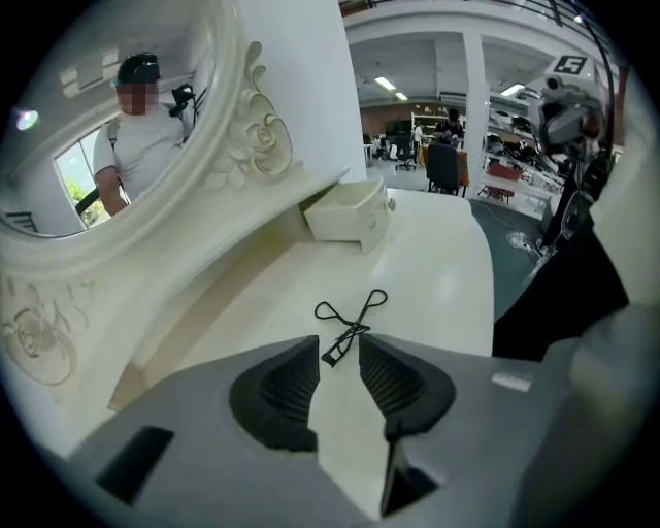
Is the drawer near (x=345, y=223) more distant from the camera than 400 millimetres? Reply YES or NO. NO
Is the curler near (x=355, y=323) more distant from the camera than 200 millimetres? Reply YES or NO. NO
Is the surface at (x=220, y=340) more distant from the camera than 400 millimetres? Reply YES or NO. NO
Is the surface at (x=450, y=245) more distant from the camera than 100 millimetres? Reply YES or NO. YES
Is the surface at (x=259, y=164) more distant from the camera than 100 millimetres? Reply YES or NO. YES
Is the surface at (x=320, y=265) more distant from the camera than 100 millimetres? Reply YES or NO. YES
